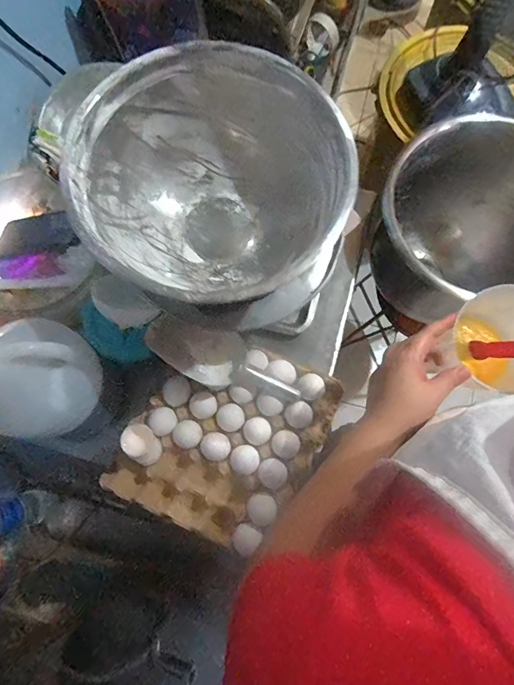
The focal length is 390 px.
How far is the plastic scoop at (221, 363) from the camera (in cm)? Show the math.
Endpoints: (153, 353), (299, 391)
True span ≈ 23.0 cm
Apparent span = √((299 − 153)² + (391 − 353)²) = 151 px
Depth = focal length × true span / apparent span = 390 × 23.0 / 151 = 59.4 cm
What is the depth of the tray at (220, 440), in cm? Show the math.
Endpoints: (265, 350), (180, 527)
True span ≈ 30.0 cm
Apparent span = √((265 − 180)² + (527 − 350)²) = 196 px
Depth = focal length × true span / apparent span = 390 × 30.0 / 196 = 59.7 cm
